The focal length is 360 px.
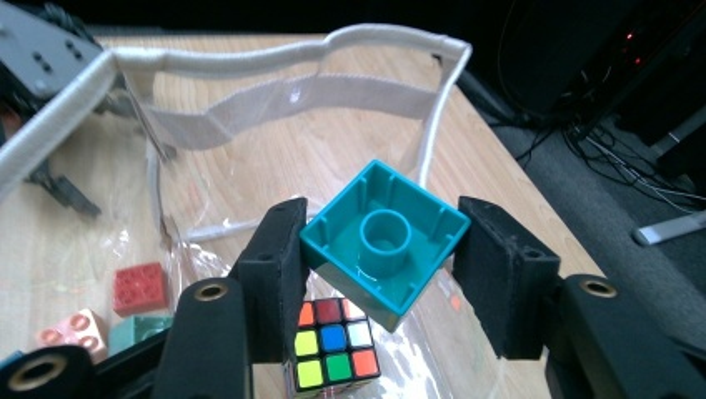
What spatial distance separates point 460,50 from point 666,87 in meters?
2.038

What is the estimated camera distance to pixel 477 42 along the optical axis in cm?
157.8

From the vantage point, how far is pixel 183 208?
1.088 feet

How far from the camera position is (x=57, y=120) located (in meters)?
0.120

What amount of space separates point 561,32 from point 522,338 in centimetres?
159.1

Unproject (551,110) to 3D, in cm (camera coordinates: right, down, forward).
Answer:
(86.5, -38.7, 156.5)

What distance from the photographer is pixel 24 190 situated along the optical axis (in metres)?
0.305

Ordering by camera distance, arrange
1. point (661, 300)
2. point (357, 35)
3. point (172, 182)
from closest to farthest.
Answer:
1. point (357, 35)
2. point (172, 182)
3. point (661, 300)

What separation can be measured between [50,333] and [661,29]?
210.0 cm

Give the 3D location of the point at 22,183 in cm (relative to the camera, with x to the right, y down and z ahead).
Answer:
(-28.2, -1.4, 30.8)

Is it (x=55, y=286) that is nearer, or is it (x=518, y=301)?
(x=518, y=301)

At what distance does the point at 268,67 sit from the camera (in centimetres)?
15.8

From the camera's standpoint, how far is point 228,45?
0.481 meters

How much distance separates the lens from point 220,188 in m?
0.353

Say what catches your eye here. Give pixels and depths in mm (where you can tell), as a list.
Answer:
- bag [275,57]: 158 mm
- colour cube [333,349]: 234 mm
- teal brick [383,241]

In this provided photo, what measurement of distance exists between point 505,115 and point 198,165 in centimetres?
158.3

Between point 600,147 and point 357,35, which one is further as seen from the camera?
point 600,147

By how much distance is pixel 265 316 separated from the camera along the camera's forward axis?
2.74 inches
